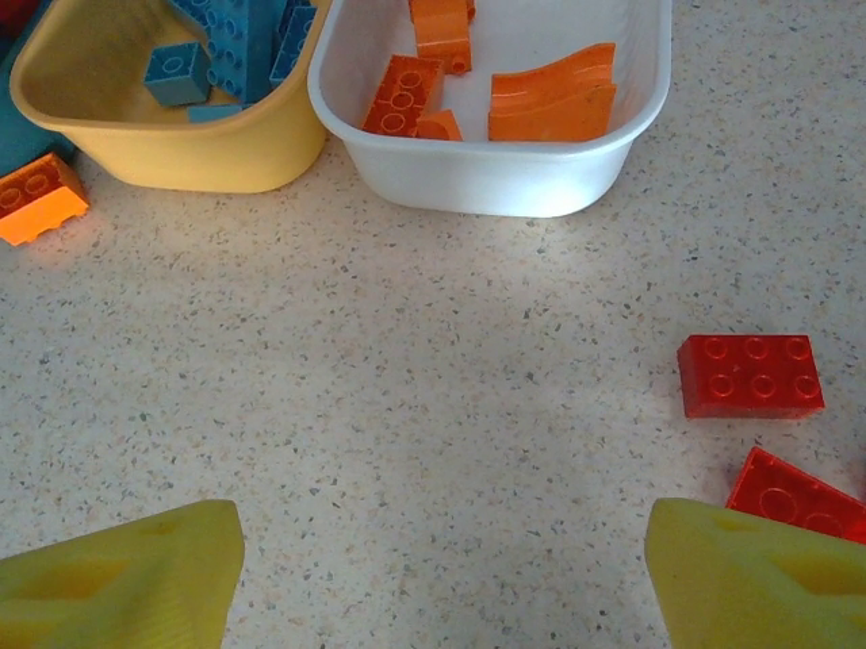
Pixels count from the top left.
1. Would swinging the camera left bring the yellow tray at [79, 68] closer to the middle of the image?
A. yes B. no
A.
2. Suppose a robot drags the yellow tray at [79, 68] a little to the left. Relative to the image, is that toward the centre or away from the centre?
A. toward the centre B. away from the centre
B.
